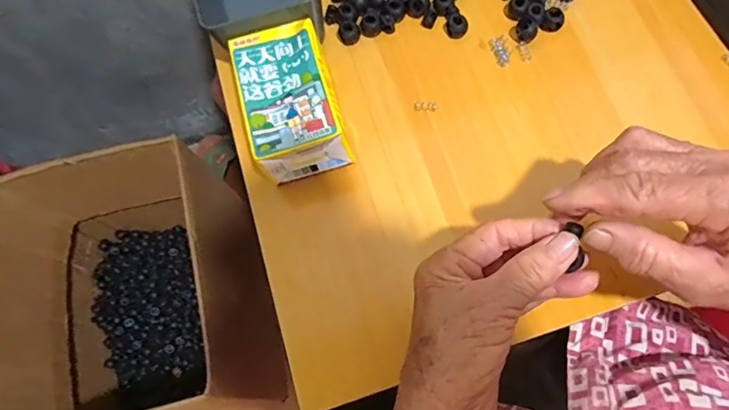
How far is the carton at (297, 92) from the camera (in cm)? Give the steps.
Edges: (267, 28), (309, 177)
Physical size ≈ 11.4 cm
Apparent size = sqrt((309 - 267)^2 + (177 - 28)^2) = 155 px
Focal length ≈ 470 px
Distance = focal length * physical size / apparent size = 470 * 11.4 / 155 = 34.6 cm
